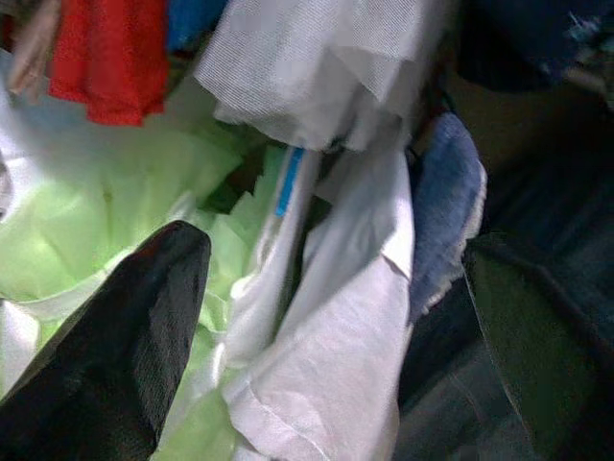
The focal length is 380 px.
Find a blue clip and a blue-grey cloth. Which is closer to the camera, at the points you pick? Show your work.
Blue clip: pixel (295, 160), depth ≈ 27.0 cm
Blue-grey cloth: pixel (448, 177), depth ≈ 22.8 cm
Depths: 22.8 < 27.0
Closer to the camera: blue-grey cloth
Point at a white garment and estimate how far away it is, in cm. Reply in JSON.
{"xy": [317, 398], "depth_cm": 24.1}
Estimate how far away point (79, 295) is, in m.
0.349
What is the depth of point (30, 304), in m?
0.317
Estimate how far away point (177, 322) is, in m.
0.080
